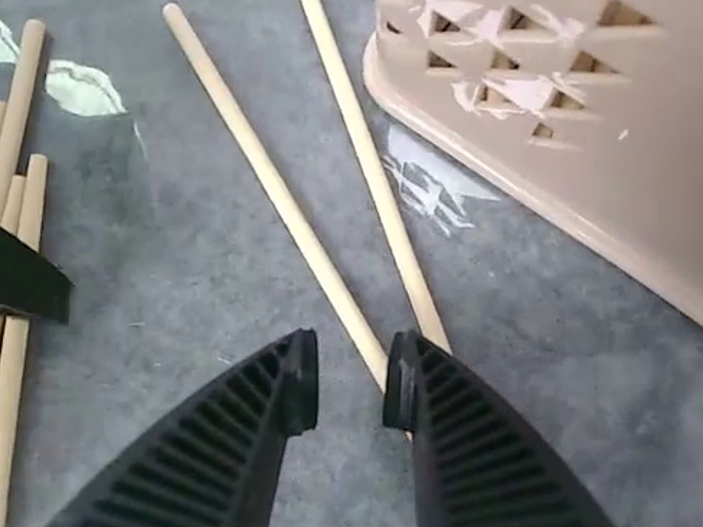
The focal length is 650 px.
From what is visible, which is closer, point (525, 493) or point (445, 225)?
point (525, 493)

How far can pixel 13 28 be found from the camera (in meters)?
0.199

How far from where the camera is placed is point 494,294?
6.99 inches

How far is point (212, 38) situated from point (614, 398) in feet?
0.507

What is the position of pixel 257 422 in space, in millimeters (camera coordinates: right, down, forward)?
(-15, 25, 105)

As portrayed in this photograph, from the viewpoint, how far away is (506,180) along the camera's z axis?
17.8cm

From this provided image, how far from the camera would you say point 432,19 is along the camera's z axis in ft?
0.464

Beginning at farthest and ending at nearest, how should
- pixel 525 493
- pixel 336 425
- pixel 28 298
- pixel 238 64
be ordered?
pixel 238 64 → pixel 336 425 → pixel 28 298 → pixel 525 493

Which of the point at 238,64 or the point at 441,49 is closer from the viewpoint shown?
the point at 441,49

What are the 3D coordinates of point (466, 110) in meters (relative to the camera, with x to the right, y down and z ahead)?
(0.029, -0.039, 0.165)

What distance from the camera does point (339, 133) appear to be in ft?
0.621

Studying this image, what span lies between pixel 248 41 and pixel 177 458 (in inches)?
5.51

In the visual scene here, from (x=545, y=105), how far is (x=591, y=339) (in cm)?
6.8

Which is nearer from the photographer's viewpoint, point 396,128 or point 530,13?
point 530,13

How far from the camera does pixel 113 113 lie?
19.2cm

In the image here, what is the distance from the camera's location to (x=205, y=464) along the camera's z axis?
0.095 m

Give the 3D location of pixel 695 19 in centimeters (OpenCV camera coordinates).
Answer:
(5.1, -3.7, 9.5)

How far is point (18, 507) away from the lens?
0.551 feet

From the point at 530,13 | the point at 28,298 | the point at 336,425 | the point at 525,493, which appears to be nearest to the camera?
the point at 525,493

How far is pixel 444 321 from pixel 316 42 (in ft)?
0.299

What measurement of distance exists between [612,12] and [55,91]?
0.158 meters

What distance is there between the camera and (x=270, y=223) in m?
0.183

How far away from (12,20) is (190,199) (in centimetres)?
8.1
